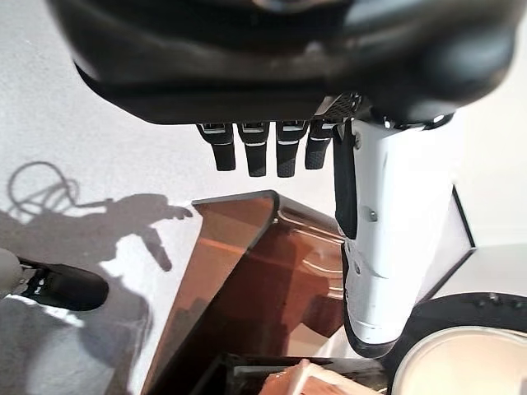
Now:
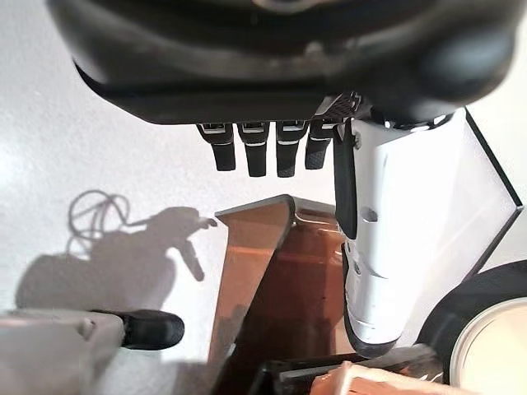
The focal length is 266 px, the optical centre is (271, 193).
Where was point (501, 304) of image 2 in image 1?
[447, 330]
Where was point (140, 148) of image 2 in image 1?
[125, 122]
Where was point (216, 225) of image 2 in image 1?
[191, 215]
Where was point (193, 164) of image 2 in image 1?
[178, 150]
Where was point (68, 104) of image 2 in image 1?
[57, 62]
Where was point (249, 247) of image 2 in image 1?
[220, 242]
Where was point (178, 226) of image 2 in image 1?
[150, 209]
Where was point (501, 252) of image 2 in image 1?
[452, 286]
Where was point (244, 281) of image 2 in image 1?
[208, 275]
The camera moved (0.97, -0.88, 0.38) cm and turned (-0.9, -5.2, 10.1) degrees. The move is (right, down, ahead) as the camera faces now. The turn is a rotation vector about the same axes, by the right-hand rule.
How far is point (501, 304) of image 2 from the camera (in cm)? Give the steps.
In image 1: (447, 330)
Lens distortion: small
With the camera's turn undone = (447, 330) rotated by (0.9, 5.2, -10.1) degrees = (506, 297)
Parallax in y = 297 - 304 = -7 px, too small to triangulate
Depth by eye: about 35.5 cm
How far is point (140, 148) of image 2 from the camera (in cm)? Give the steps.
In image 1: (125, 122)
Lens distortion: small
With the camera's turn undone = (125, 122) rotated by (0.9, 5.2, -10.1) degrees = (145, 144)
Parallax in x = 145 - 140 = 5 px, too small to triangulate
Depth by eye: about 58.5 cm
